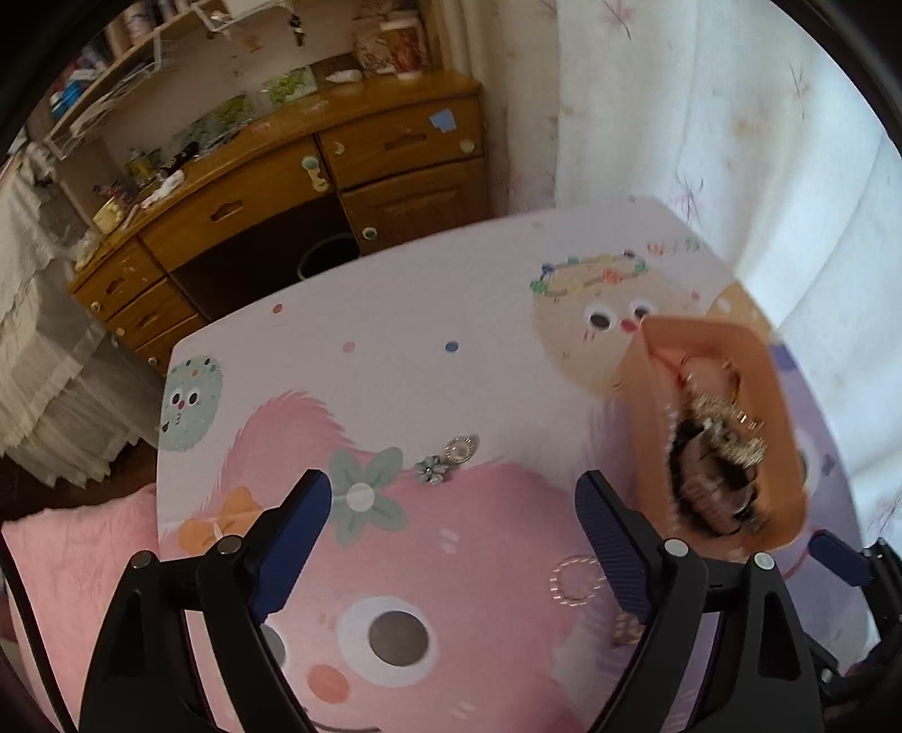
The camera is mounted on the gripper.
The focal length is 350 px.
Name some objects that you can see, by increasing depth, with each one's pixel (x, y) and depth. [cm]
gold bracelet: [714, 413], 19.9 cm
silver flower jewelry: [433, 469], 23.5 cm
wooden desk: [403, 161], 63.0 cm

